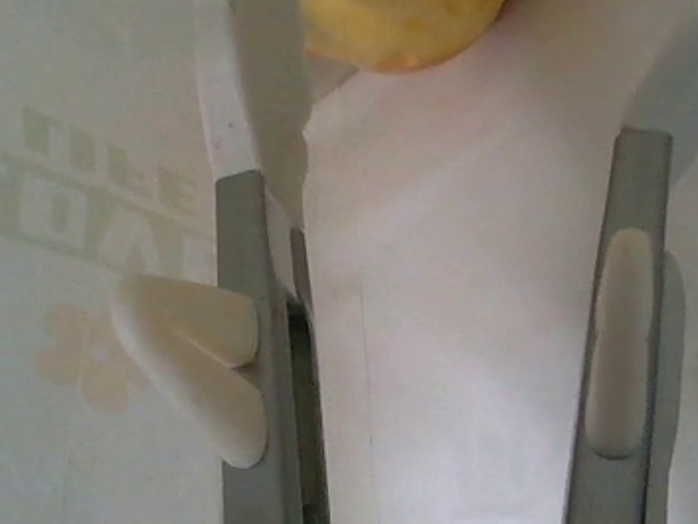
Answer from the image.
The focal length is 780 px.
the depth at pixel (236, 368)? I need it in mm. It's 88 millimeters away.
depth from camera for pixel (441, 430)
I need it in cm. 21.1 centimeters, roughly.
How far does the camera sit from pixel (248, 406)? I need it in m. Looks like 0.084 meters.
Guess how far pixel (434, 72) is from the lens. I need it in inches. 9.1 inches.
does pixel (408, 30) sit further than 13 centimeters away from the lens yes
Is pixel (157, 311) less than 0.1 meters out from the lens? yes
